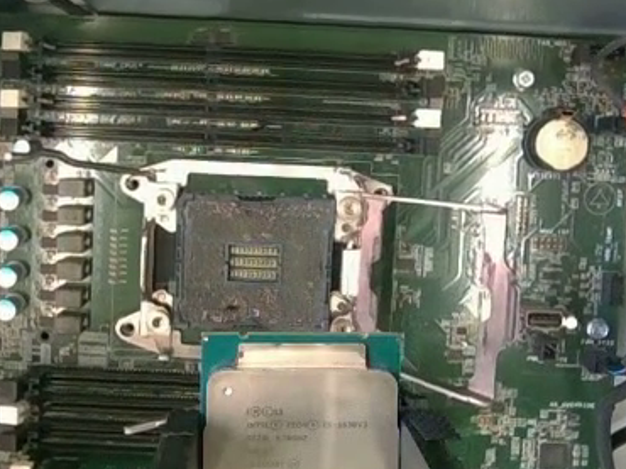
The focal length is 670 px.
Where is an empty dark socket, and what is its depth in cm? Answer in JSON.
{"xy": [254, 263], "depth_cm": 25.6}
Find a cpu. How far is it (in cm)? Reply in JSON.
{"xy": [302, 449], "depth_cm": 14.9}
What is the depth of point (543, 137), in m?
0.251
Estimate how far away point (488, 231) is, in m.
0.259
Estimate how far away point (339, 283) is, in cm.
25.5
